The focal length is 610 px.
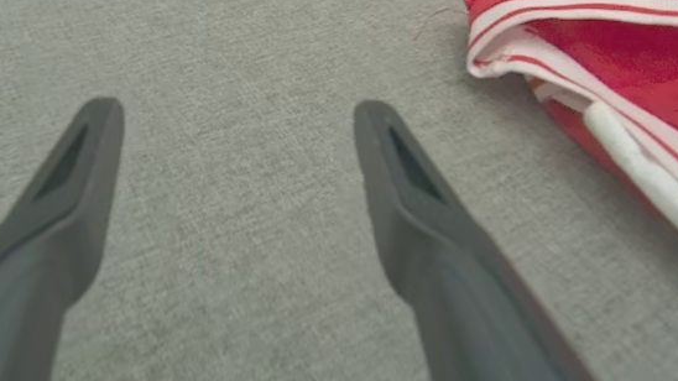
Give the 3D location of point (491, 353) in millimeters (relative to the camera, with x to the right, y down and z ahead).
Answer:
(16, 17, 70)

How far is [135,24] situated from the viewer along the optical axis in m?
0.213

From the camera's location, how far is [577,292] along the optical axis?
162 millimetres

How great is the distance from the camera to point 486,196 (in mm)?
177

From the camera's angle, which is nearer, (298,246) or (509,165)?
(298,246)

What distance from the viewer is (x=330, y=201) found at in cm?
16.7

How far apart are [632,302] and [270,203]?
91 mm

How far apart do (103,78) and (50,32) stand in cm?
3.8

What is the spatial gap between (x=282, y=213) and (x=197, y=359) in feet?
0.143

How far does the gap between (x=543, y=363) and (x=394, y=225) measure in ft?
0.084

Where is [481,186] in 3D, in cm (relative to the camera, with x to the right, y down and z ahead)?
(4.0, -0.2, 18.0)

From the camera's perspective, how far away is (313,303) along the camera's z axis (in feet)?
0.481

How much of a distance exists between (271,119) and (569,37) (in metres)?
0.100

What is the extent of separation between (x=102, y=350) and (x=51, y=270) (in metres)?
0.060

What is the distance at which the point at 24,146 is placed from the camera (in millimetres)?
164

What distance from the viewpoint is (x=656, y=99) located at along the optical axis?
0.613 feet

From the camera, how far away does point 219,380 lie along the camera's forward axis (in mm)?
132

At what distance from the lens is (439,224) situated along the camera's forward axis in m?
0.082

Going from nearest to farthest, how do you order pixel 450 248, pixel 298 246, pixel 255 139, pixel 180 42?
1. pixel 450 248
2. pixel 298 246
3. pixel 255 139
4. pixel 180 42

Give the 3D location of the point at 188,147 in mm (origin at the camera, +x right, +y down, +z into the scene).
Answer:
(-43, -12, 173)

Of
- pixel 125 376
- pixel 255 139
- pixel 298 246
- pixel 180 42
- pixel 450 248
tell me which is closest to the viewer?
pixel 450 248

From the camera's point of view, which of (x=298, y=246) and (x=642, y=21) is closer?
(x=298, y=246)
